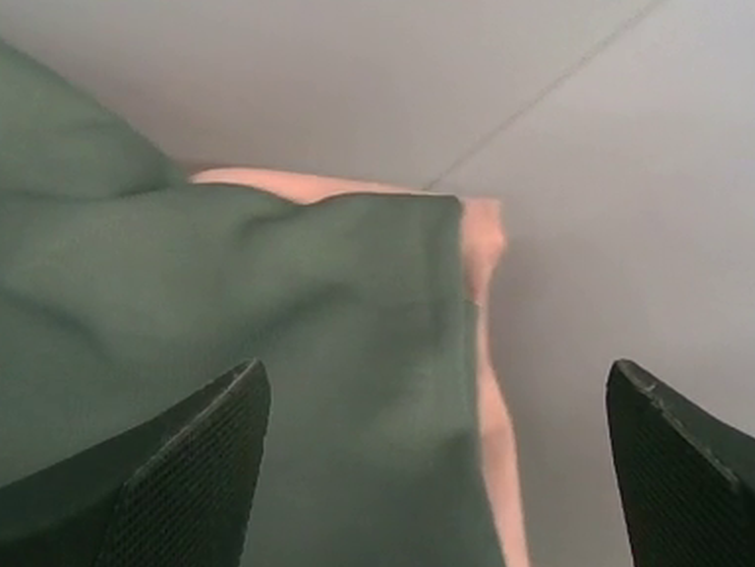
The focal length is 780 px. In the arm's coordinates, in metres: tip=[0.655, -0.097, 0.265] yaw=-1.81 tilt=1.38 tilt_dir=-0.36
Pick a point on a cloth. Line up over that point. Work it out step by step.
Cloth: at (30, 284)
Where the gripper would land: (280, 463)
Error right in the image ≈ -0.070 m
Error up in the image ≈ 0.038 m
Image right, in the arm's axes = (cos(yaw), sin(yaw)) = (cos(-1.81), sin(-1.81)) = (-0.237, -0.972)
Image up, in the arm's axes = (-sin(yaw), cos(yaw)) = (0.972, -0.237)
Move = error right × image right + error up × image up = -0.070 × (-0.237, -0.972) + 0.038 × (0.972, -0.237) = (0.054, 0.059) m
Target = tip + move = (0.655, -0.097) + (0.054, 0.059) = (0.709, -0.038) m
Length of the move = √(0.054² + 0.059²) = 0.080 m
Lined up before moving (within 0.02 m)? 0.080 ≥ 0.02, so no
